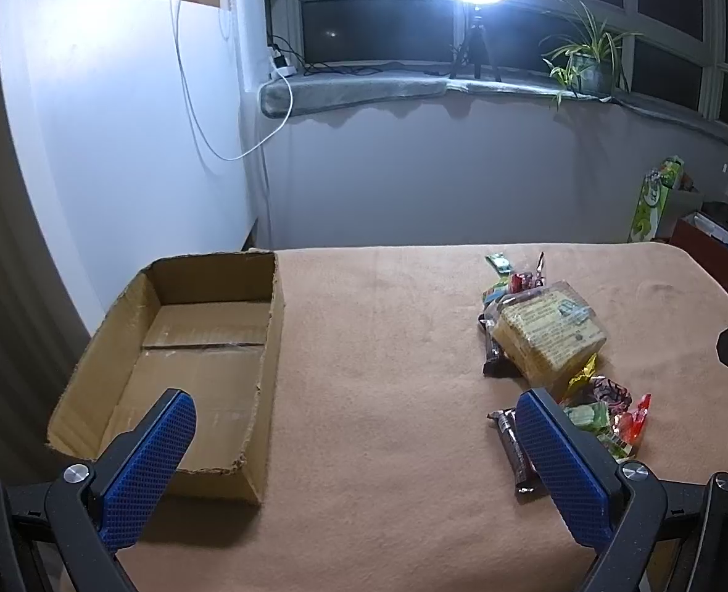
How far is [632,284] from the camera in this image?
43.1 centimetres

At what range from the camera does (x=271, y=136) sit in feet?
2.62

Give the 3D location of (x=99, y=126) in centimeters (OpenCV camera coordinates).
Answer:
(-26.7, -16.8, 28.7)

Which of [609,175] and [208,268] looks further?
[609,175]

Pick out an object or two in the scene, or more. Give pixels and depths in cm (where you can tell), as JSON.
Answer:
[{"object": "dark chocolate bar", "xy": [515, 447]}, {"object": "empty open cardboard box", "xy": [191, 357], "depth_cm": 35.0}, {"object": "clear-wrapped yellow cake pack", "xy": [548, 334]}]

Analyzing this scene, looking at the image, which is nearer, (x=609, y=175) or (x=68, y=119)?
(x=68, y=119)

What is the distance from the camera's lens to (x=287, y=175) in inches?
33.81

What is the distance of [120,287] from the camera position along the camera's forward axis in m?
0.35

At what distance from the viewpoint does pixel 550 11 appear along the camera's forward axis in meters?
1.15

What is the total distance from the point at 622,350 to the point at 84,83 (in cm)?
61.3

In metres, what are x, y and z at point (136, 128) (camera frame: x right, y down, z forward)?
(-0.269, -0.197, 0.360)

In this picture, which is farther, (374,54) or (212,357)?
(374,54)

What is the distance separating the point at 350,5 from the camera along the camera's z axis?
3.930ft

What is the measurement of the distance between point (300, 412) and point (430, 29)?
1556 mm

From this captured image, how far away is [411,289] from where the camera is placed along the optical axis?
1.447 ft

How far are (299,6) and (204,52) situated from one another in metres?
0.99

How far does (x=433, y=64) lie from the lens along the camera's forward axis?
1.36m

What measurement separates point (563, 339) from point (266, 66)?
3.321 feet
